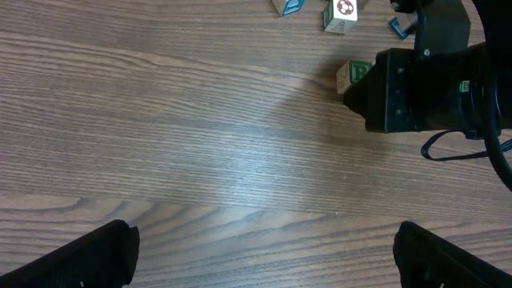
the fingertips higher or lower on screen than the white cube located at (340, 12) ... lower
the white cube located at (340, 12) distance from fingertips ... 30.1cm
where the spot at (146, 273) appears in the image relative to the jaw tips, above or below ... below
